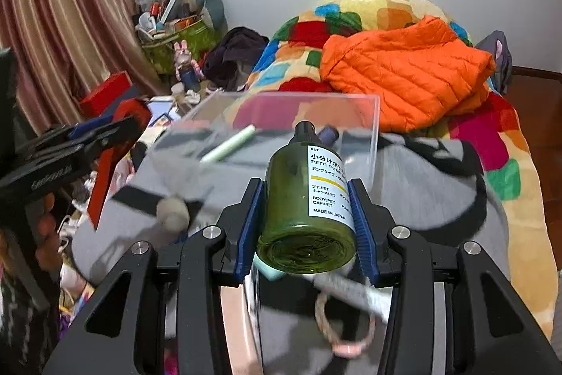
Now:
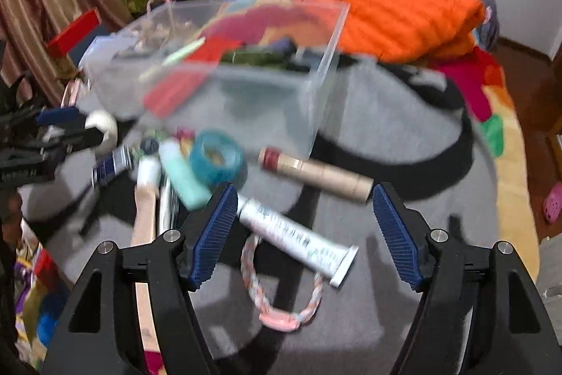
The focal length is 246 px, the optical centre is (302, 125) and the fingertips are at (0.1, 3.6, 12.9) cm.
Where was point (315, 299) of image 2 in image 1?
[371, 333]
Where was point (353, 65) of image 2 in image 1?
[385, 148]
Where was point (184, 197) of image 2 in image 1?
[265, 272]
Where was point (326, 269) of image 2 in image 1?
[377, 312]
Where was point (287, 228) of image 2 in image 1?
[349, 287]
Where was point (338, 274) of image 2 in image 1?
[387, 314]
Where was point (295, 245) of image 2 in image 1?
[356, 298]
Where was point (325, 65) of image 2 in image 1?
[372, 161]
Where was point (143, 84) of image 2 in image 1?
[203, 169]
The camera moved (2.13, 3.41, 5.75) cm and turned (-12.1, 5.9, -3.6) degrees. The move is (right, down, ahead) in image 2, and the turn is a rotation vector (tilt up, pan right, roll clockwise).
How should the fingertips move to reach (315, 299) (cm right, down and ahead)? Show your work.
In image 1: (371, 333)
Lens distortion: too large to triangulate
Depth by eye ≈ 11.2 cm
Right of the camera ≈ 0.7 cm
Down from the camera ≈ 9.7 cm
Offset = (right, down, depth) − fingertips = (0.7, 9.7, 11.2) − (0.1, 3.6, 12.9) = (0.6, 6.1, -1.7) cm
Would closing now pinch that exact spot? no
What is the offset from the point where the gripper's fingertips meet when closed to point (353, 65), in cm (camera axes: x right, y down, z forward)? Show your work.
In image 1: (385, 148)
Lens distortion: too large to triangulate
Depth by eye ≈ 26.5 cm
Right of the camera ≈ 5.7 cm
Down from the camera ≈ -6.7 cm
Offset = (right, down, depth) − fingertips = (5.7, -6.7, 26.5) − (0.1, 3.6, 12.9) = (5.6, -10.3, 13.6) cm
Would closing now pinch that exact spot? no
